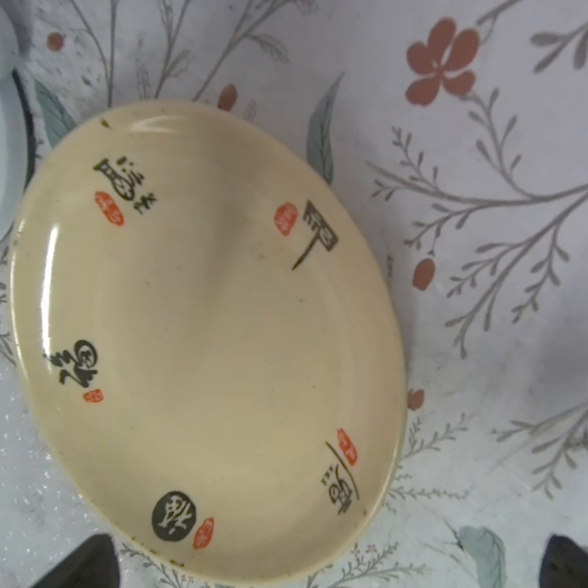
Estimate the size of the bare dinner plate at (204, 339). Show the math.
True size ≈ 15.0 cm
Opposite edges: (139, 101), (275, 582)
Size in pixels = √((275 − 139)² + (582 − 101)²) = 500 px
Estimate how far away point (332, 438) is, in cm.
14.7
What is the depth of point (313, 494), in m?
0.151
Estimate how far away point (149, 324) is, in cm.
16.7
